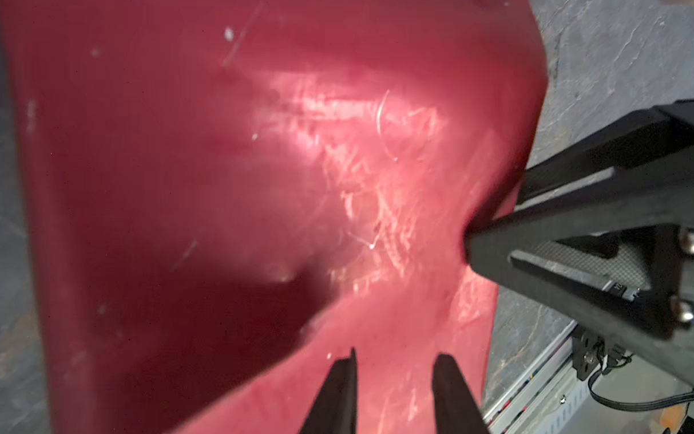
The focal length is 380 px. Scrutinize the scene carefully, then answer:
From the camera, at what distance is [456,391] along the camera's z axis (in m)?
0.082

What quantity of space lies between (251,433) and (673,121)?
159 mm

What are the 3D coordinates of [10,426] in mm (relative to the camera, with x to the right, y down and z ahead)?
(-116, 66, 159)

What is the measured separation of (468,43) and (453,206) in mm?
47

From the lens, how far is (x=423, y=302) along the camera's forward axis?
5.16 inches

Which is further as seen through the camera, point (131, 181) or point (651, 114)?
point (651, 114)

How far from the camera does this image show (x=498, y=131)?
4.59 inches

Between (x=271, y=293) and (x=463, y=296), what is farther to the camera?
(x=463, y=296)

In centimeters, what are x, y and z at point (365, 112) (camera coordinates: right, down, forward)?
(0.5, -2.5, 9.4)

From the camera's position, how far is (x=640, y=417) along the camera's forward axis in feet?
1.948

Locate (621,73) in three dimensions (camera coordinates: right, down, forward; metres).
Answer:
(0.235, -0.114, 0.295)

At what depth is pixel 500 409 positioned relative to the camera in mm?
355

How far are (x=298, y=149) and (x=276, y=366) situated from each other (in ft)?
0.173

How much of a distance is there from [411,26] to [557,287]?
0.304 ft

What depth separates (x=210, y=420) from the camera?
0.101m

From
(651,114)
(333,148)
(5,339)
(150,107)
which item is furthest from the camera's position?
(5,339)

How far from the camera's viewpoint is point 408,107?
98 mm

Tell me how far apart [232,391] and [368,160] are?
0.062 meters

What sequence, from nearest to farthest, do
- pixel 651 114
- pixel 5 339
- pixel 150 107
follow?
1. pixel 150 107
2. pixel 651 114
3. pixel 5 339

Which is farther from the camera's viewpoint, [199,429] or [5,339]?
[5,339]

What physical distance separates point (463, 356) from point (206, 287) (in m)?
0.102

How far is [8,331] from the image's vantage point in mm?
148

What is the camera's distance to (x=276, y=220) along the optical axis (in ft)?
0.314
